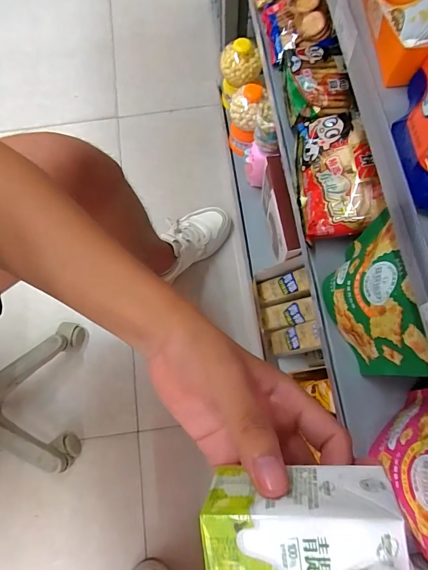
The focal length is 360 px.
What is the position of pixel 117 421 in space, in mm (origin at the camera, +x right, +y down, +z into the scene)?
(-206, 291, 778)

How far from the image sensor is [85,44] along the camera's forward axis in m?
1.141

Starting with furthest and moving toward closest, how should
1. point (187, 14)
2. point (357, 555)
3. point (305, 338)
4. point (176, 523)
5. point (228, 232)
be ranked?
point (187, 14), point (228, 232), point (176, 523), point (305, 338), point (357, 555)

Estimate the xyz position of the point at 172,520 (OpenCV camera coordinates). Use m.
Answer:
(-0.081, 0.465, 0.721)

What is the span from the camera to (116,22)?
3.690 feet

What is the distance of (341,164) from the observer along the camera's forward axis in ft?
1.473

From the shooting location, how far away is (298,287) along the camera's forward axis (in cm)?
64.0

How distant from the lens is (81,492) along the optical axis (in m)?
0.742

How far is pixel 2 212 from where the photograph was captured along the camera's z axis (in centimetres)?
25.6

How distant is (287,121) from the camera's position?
519mm

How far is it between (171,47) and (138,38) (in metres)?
0.112

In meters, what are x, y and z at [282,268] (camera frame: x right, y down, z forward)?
(0.122, -0.029, 0.650)

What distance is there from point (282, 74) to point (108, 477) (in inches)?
31.65

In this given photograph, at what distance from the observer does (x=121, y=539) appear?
71.3 centimetres

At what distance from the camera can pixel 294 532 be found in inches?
5.84

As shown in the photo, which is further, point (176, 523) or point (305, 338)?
point (176, 523)

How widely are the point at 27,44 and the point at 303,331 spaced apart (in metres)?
1.273

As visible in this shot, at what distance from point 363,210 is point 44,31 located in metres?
1.297

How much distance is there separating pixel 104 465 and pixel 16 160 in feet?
2.232

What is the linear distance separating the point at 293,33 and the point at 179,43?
27.47 inches

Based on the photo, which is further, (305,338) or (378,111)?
(305,338)

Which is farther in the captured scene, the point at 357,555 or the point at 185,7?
the point at 185,7

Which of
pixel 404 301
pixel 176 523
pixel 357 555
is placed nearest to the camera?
pixel 357 555
